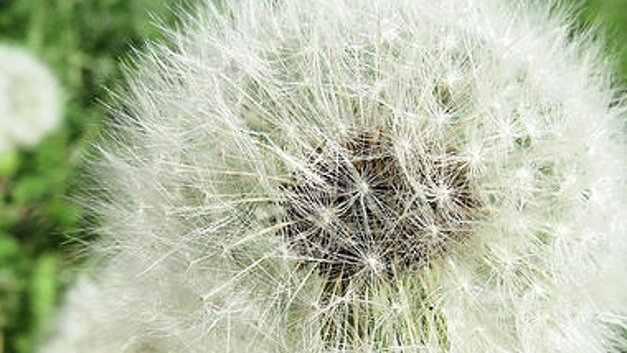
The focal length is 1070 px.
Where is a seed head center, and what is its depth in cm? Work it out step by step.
Pixel: (377, 207)
Edge pixels: (279, 220), (472, 195)
Apparent size = sqrt((472 - 279)**2 + (220 - 195)**2) = 195 px
Physical size ~ 1.5 cm
Depth = focal length * physical size / apparent size = 1070 * 1.5 / 195 = 8.2 cm
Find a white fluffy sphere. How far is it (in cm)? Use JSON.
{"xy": [388, 213], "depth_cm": 8.3}
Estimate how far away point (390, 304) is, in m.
0.080
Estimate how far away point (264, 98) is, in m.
0.086
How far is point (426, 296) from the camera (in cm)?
8.2
